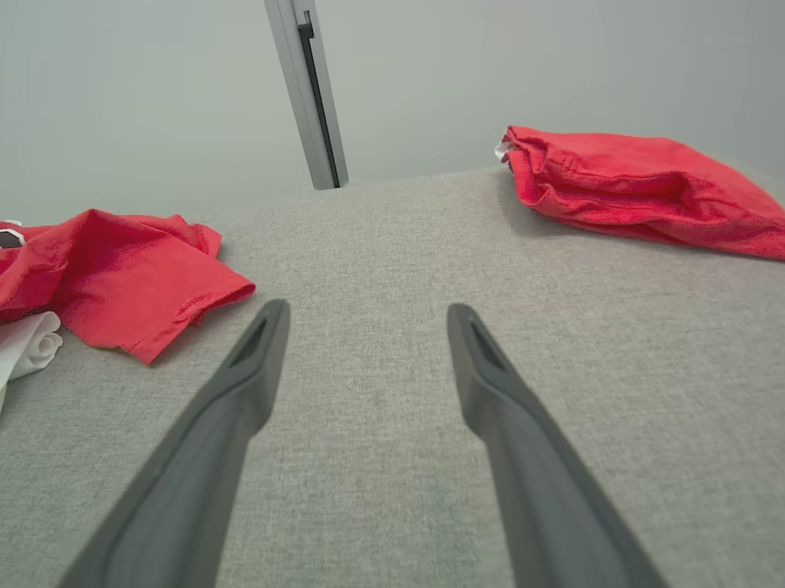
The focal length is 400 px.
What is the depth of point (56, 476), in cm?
17.4
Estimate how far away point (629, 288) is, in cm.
21.2
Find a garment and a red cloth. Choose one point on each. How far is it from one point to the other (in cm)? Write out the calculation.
Garment: pixel (95, 271), depth ≈ 26.5 cm
Red cloth: pixel (638, 188), depth ≈ 23.3 cm
Difference across the image ≈ 34.5 cm
Depth difference = 26.5 − 23.3 = 3.2 cm
Distance = √(difference across the image² + depth difference²) = √(34.5² + 3.2²) = 34.6 cm
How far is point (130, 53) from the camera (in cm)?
57.1
